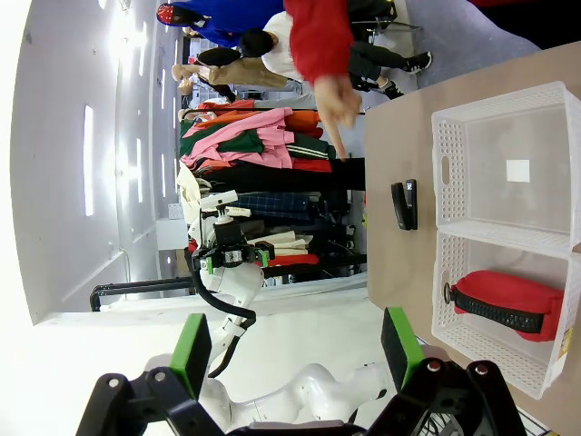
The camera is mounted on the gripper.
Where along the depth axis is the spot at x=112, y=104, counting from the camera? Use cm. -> Approx. 356.5 centimeters.
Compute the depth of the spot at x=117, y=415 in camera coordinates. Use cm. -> Approx. 7.8 centimeters.
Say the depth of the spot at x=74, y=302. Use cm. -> Approx. 239.0 centimeters.
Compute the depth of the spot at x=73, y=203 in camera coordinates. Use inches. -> Approx. 102.8 inches.
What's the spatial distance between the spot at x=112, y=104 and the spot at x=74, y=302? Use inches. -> Approx. 98.8 inches.
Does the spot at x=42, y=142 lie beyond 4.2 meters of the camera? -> No.
